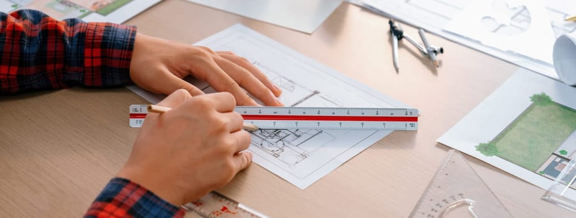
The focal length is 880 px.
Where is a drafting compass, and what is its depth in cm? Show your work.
Pixel: (422, 48)
Edge pixels: (390, 33), (437, 55)
Span in the image = sqrt((437 - 390)**2 + (55 - 33)**2) = 52 px
Actual span ~ 6.4 cm
Depth = focal length * actual span / span in the image = 880 * 6.4 / 52 = 108.3 cm
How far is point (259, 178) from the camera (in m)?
0.890
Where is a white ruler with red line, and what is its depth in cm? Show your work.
Pixel: (314, 117)
Edge pixels: (130, 114), (416, 119)
Span in the image = sqrt((416 - 130)**2 + (119 - 114)**2) = 286 px
Actual span ~ 31.4 cm
Depth = focal length * actual span / span in the image = 880 * 31.4 / 286 = 96.6 cm
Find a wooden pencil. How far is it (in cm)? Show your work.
Pixel: (165, 109)
Edge pixels: (148, 107), (257, 128)
Span in the image = sqrt((257 - 148)**2 + (128 - 107)**2) = 111 px
Actual span ~ 11.1 cm
Depth = focal length * actual span / span in the image = 880 * 11.1 / 111 = 88.0 cm
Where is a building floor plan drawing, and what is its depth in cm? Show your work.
Pixel: (298, 91)
Edge pixels: (209, 37), (356, 153)
Span in the image = sqrt((356 - 209)**2 + (153 - 37)**2) = 187 px
Actual span ~ 21.4 cm
Depth = focal length * actual span / span in the image = 880 * 21.4 / 187 = 100.7 cm
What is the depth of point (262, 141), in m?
0.936
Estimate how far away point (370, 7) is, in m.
1.175
